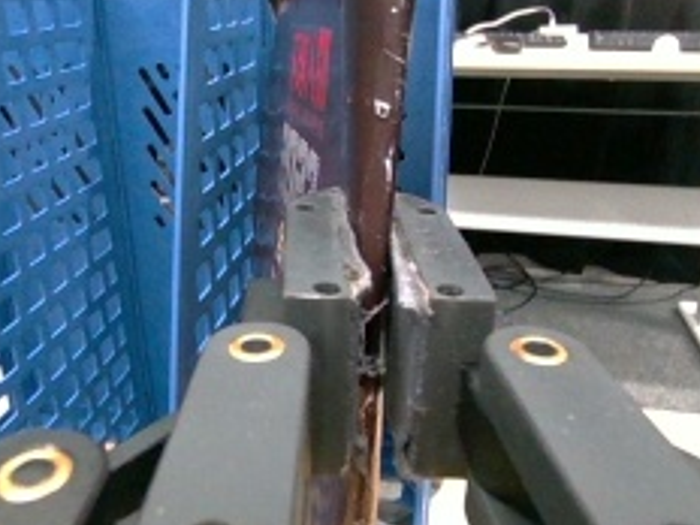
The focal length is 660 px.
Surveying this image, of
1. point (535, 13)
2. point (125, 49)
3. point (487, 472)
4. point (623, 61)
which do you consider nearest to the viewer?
point (487, 472)

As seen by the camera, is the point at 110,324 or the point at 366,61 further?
the point at 110,324

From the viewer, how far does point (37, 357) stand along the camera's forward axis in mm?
276

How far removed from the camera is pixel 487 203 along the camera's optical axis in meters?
1.824

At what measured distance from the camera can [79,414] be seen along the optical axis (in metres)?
0.317

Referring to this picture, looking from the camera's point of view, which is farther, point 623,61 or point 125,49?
point 623,61

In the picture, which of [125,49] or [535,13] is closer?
[125,49]

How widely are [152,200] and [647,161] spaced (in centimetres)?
170.7

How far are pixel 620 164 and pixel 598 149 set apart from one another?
6.9 centimetres

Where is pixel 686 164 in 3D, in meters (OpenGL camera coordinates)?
(0.876, 0.259, -1.758)

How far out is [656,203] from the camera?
172.9cm

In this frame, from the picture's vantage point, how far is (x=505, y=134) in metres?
1.821

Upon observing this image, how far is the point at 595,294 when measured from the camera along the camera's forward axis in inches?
78.52

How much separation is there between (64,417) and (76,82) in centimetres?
15.5

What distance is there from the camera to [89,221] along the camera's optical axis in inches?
12.21

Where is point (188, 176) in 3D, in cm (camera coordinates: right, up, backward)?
(-5.5, 2.9, -22.0)

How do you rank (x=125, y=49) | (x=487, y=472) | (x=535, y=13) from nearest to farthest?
(x=487, y=472) → (x=125, y=49) → (x=535, y=13)

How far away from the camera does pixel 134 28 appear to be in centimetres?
30.5

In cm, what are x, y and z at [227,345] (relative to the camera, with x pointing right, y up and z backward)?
(-1.4, -0.9, -7.2)

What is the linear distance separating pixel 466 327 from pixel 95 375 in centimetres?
28.7

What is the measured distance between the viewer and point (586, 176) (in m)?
1.828

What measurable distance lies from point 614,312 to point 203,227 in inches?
72.22

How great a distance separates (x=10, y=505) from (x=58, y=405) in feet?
0.878
